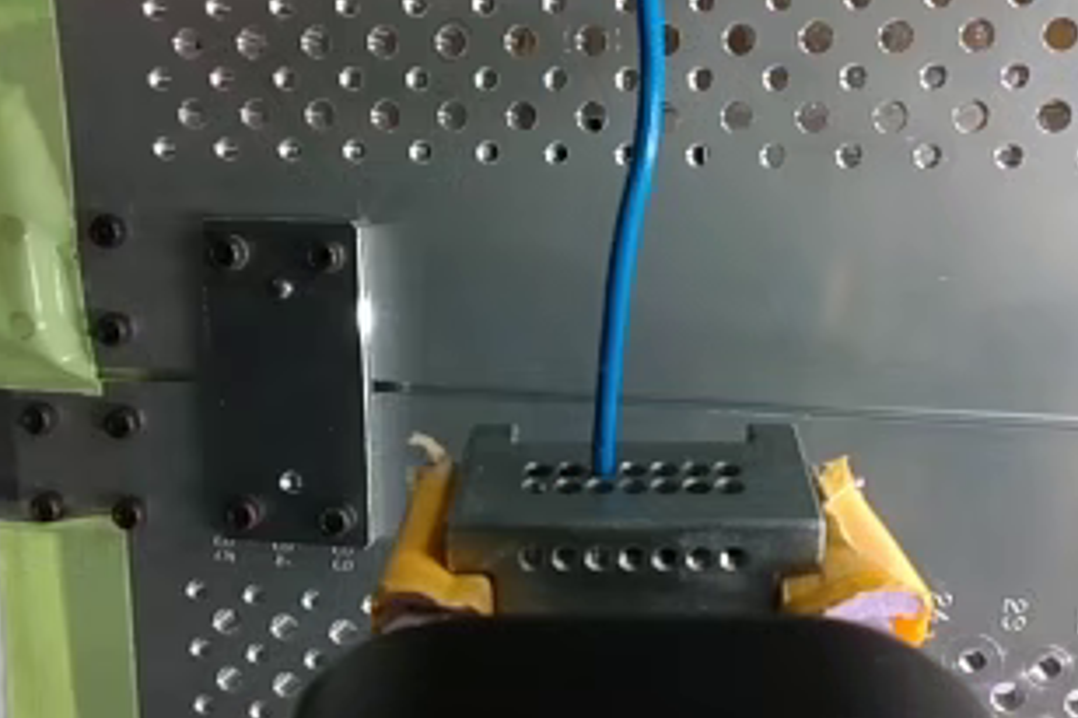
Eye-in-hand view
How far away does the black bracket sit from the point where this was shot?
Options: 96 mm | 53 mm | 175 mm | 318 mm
318 mm

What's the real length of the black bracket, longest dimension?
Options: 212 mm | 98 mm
98 mm

